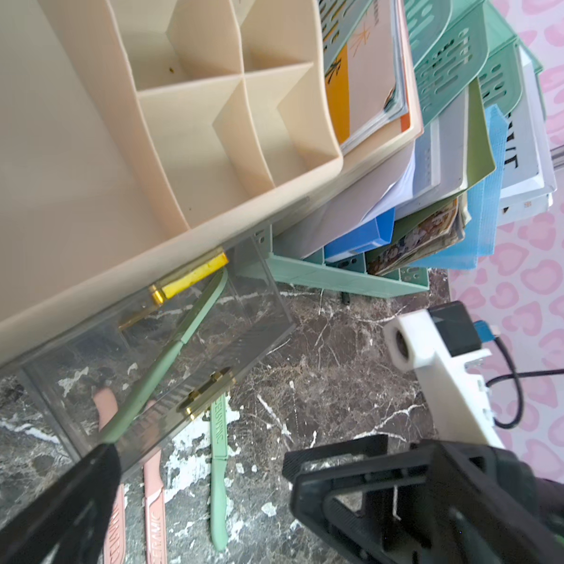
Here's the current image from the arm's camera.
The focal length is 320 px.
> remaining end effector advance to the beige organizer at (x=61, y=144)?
It's 7.6 centimeters.
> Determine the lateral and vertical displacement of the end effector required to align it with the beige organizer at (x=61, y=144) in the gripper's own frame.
It's 8.5 centimeters left and 7.7 centimeters up in the gripper's frame.
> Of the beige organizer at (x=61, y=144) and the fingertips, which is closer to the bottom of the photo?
The fingertips are nearer the bottom of the photo than the beige organizer at (x=61, y=144).
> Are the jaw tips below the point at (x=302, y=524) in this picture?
No.
